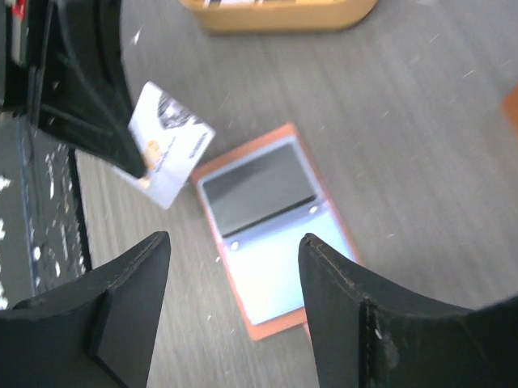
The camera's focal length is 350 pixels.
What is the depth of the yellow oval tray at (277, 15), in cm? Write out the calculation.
True size ≈ 15.6 cm
Edges: (195, 16), (364, 16)
Size in the image = 364 − 195 = 169 px
Depth = focal length × true size ÷ size in the image = 350 × 15.6 ÷ 169 = 32.3 cm
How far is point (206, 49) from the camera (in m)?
0.360
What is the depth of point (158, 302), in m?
0.129
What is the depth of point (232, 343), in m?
0.286
